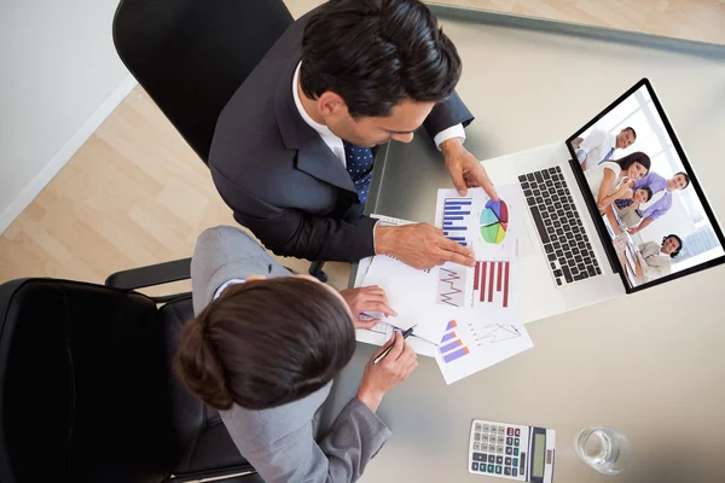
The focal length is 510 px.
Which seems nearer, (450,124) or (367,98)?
(367,98)

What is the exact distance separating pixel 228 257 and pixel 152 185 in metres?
1.32

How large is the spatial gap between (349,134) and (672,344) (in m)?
0.76

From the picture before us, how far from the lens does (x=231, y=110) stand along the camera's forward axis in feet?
3.47

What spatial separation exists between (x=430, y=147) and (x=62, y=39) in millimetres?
1582

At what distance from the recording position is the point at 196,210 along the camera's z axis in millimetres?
2053

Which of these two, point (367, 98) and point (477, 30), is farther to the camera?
point (477, 30)

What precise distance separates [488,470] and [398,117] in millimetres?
672

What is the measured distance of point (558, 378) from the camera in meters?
0.99

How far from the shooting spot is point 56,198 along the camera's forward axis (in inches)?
84.6

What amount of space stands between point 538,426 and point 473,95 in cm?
75

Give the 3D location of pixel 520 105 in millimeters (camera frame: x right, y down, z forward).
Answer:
(369, -318, 1193)

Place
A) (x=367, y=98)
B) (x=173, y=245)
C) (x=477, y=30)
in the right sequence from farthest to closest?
(x=173, y=245) > (x=477, y=30) > (x=367, y=98)

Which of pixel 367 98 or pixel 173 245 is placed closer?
pixel 367 98

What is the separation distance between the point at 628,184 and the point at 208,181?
5.24 ft

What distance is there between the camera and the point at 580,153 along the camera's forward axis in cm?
109

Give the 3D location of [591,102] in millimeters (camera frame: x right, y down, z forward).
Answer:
(530, -323, 1180)

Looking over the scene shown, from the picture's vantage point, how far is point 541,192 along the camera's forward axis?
3.59 ft

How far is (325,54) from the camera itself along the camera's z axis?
0.85m

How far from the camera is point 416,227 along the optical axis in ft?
3.49

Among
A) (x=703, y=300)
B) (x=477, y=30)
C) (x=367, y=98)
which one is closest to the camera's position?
(x=367, y=98)

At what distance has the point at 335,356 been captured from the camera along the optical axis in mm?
769

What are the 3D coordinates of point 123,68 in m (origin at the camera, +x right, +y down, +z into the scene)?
(-1.04, -0.75, 2.22)
